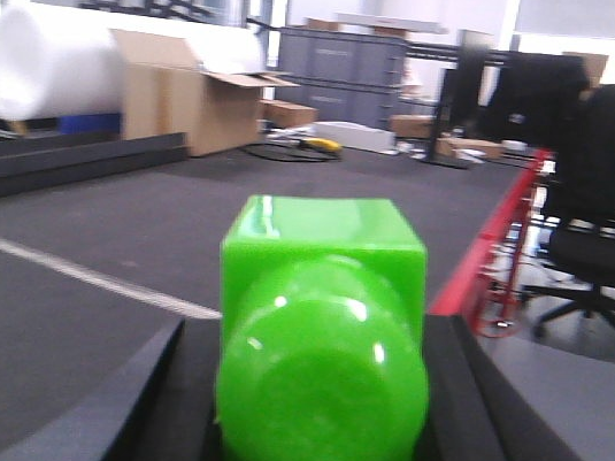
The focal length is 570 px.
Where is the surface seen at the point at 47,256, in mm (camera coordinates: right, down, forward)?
(-422, 42, 931)

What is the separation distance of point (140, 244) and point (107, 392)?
0.954 metres

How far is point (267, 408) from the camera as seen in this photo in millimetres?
87

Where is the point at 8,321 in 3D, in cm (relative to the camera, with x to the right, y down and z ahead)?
(-37.9, 11.4, 73.4)

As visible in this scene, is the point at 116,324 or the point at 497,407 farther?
the point at 116,324

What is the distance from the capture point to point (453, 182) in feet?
5.851

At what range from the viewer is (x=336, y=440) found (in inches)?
3.44

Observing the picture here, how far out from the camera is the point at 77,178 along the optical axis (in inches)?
54.33

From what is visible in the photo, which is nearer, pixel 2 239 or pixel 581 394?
pixel 2 239

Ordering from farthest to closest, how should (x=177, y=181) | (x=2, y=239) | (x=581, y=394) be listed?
(x=581, y=394) > (x=177, y=181) > (x=2, y=239)

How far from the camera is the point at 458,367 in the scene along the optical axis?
108mm

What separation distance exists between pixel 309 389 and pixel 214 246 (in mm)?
963

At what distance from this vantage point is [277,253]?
0.100 m

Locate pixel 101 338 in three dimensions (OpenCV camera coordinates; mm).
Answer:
(-252, 132, 708)

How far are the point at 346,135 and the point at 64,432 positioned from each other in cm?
229.0

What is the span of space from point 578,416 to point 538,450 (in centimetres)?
222.3

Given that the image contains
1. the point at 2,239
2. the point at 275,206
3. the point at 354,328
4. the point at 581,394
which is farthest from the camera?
the point at 581,394

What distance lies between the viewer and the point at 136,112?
1.776 meters

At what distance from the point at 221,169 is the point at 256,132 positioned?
530 mm

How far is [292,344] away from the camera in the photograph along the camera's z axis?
85mm

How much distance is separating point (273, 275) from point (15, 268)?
90.0 centimetres

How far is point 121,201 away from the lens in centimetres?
125.7

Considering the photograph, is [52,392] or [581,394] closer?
[52,392]
